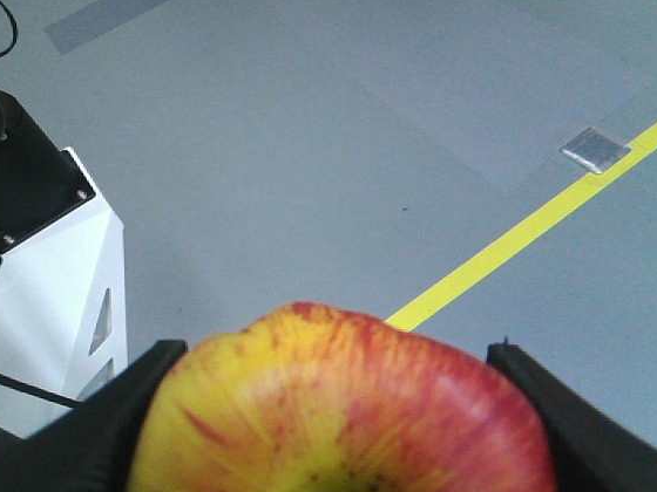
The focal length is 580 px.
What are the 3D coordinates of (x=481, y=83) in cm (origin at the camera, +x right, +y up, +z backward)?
(43.0, 45.8, -162.3)

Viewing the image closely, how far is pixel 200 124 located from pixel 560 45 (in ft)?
3.51

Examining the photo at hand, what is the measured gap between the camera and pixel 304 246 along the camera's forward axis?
4.571 ft

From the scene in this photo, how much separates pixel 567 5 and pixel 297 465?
1988 mm

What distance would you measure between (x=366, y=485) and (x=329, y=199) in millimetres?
1391

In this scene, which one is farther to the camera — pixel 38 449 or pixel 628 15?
pixel 628 15

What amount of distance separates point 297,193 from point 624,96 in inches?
34.71

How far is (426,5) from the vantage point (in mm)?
1900

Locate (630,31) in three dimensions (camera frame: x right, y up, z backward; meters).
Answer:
(0.858, 0.613, -1.639)

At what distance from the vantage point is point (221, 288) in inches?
53.75

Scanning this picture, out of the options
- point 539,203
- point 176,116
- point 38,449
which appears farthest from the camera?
point 176,116

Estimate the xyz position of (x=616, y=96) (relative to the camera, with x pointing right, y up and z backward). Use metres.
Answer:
(0.747, 0.389, -1.500)

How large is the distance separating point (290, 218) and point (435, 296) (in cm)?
42.5

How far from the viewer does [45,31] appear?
2.22 m

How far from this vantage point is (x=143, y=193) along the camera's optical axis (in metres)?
1.60

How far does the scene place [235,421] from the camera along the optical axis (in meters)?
0.09

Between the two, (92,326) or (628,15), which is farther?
(628,15)

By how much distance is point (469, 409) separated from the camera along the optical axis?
0.09 meters

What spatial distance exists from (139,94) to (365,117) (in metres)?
0.76

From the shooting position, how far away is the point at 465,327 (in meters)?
1.20

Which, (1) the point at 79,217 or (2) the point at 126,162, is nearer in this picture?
(1) the point at 79,217

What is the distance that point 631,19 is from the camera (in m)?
1.67

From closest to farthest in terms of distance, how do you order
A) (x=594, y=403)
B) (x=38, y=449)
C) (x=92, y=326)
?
(x=38, y=449) < (x=92, y=326) < (x=594, y=403)
